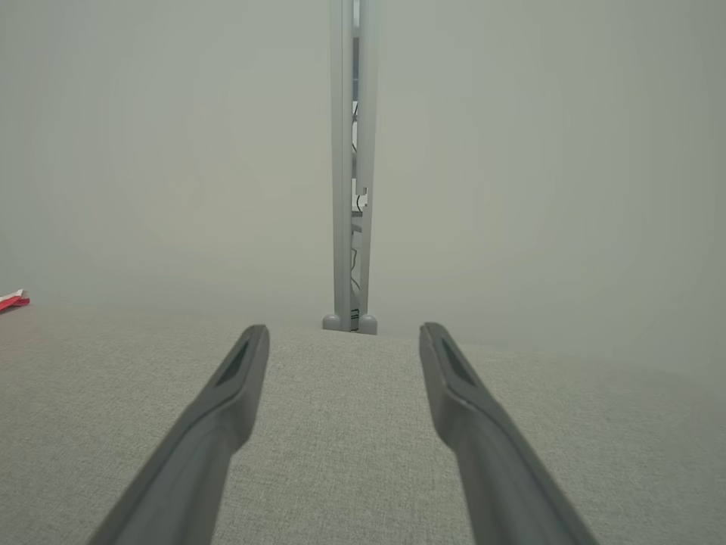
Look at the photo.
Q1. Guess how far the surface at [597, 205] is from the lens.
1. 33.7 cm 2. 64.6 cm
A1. 2.

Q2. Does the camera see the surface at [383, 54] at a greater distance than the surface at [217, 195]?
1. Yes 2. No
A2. 2.

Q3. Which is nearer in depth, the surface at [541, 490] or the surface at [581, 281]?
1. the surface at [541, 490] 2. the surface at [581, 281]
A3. 1.

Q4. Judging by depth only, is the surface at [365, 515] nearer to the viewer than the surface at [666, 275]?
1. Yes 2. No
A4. 1.

